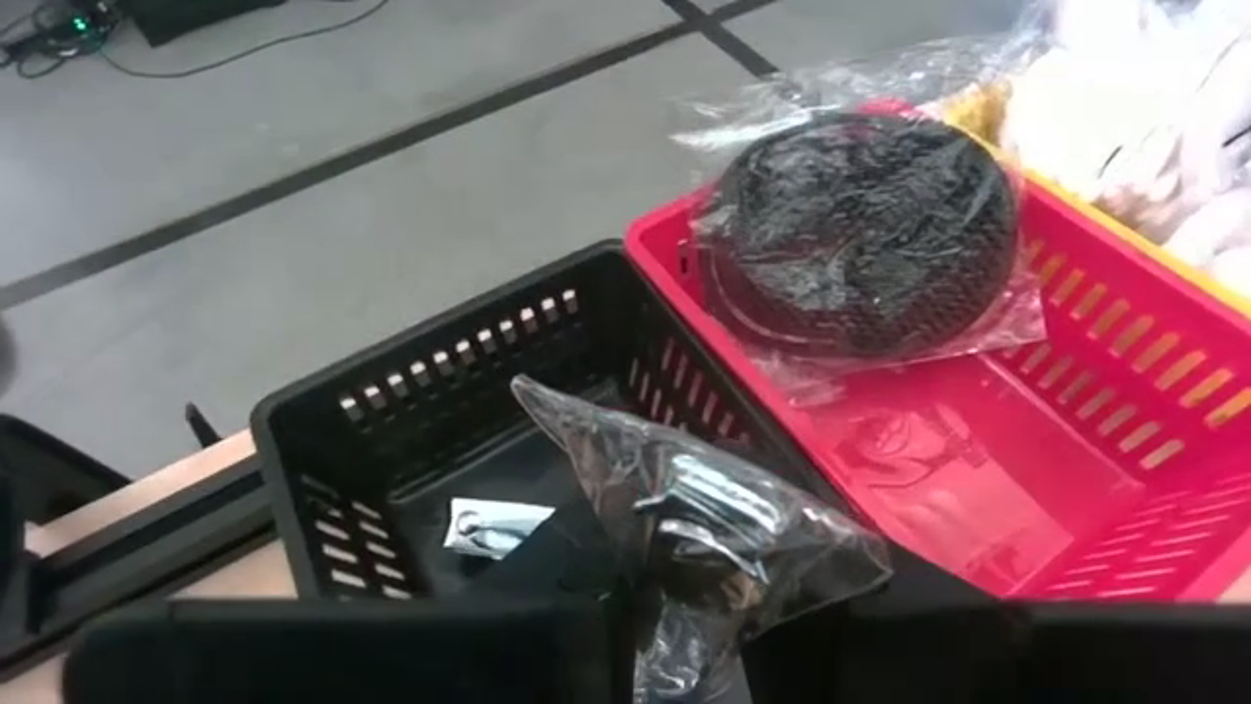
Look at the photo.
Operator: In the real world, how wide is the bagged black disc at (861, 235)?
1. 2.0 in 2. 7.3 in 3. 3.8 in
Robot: 3
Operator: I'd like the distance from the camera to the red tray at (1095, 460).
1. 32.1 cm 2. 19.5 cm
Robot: 2
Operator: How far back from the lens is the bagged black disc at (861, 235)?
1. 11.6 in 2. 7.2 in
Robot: 2
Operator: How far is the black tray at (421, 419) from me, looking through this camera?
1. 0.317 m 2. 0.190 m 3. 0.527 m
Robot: 2
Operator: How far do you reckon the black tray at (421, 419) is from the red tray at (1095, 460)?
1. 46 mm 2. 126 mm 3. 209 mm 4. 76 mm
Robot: 3
